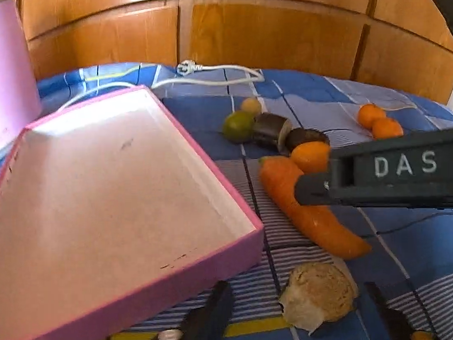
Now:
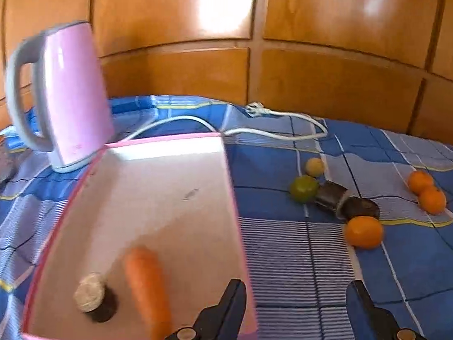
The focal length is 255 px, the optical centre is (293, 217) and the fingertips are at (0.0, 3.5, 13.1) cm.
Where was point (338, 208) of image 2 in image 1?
[280, 140]
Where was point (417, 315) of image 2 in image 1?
[393, 250]
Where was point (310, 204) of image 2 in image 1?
[247, 143]
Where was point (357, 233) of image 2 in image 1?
[303, 161]
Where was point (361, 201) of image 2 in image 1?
[306, 131]
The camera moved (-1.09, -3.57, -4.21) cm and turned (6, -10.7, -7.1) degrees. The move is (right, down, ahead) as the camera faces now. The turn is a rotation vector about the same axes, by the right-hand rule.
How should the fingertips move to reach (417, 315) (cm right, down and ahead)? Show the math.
In image 1: (393, 250)
Lens distortion: too large to triangulate
Depth ~ 19.0 cm
Right of the camera ~ 10.7 cm
Down from the camera ~ 8.4 cm
Offset = (right, down, depth) - fingertips = (10.7, 8.4, 19.0) - (0.0, 3.5, 13.1) = (10.7, 4.9, 5.9) cm
Would the fingertips close on that exact spot? no
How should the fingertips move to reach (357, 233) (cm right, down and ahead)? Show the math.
In image 1: (303, 161)
Lens distortion: small
With the camera's turn undone = (303, 161) rotated by (-6, 10.7, 7.1) degrees = (356, 192)
Shift in y = 192 - 233 = -41 px
Pixels from centre = 192 - 217 = -25 px
Depth = (focal length * move down - pixels from centre * move ahead) / shift = (255 * (-3.57) - (-25) * (-4.21)) / (-41) = (-910.35 - 105.25) / (-41) = -1015.6 / (-41) = 24.8 cm
Right of the camera = (x - centre x) * depth / focal length = (357 - 293) * 24.8 / 255 = 6.2 cm
Down from the camera = (y - centre y) * depth / focal length = (233 - 217) * 24.8 / 255 = 1.6 cm
Offset = (right, down, depth) - fingertips = (6.2, 1.6, 24.8) - (0.0, 3.5, 13.1) = (6.2, -1.9, 11.7) cm
Would the fingertips close on that exact spot? no
